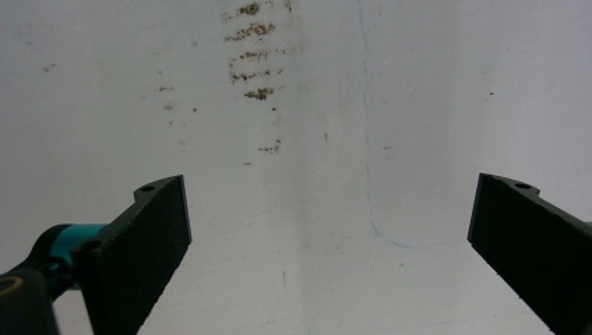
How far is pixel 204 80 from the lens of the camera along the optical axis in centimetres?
17.7

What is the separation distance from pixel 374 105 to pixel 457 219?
101mm

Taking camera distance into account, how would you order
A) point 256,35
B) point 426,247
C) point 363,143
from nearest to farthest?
1. point 256,35
2. point 363,143
3. point 426,247

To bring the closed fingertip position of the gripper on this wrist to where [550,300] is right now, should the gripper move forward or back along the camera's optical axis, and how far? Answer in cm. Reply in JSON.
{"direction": "back", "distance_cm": 4.2}

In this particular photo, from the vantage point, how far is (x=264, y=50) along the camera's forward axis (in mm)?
174

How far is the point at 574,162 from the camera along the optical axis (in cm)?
20.0

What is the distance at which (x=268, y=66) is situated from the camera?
0.18 m

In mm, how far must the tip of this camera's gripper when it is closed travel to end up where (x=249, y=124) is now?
88

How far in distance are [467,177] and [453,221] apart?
32 millimetres

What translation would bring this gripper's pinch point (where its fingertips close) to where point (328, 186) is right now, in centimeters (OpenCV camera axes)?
(1.3, 0.6, 8.6)

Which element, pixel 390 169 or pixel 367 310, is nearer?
pixel 390 169

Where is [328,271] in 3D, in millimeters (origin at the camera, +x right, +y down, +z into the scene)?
(24, 75, 218)

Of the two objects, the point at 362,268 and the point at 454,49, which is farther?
the point at 362,268

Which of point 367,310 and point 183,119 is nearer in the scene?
point 183,119

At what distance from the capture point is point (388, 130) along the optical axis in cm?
18.9

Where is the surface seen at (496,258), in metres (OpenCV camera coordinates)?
(0.060, 0.027, 0.090)

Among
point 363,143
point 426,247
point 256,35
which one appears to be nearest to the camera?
point 256,35

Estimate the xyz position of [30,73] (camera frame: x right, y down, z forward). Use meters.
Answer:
(-0.152, -0.054, 0.172)

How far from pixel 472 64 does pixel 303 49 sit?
10.1 cm

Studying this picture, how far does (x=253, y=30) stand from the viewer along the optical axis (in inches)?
6.70

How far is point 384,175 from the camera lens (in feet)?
0.65

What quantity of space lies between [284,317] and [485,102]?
0.665ft

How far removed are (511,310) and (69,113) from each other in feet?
1.11

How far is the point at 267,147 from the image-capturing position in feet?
0.62

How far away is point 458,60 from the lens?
179 mm

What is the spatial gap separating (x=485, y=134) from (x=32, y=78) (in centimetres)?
27.4

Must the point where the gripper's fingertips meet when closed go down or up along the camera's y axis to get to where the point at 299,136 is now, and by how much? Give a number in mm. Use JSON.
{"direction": "up", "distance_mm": 26}
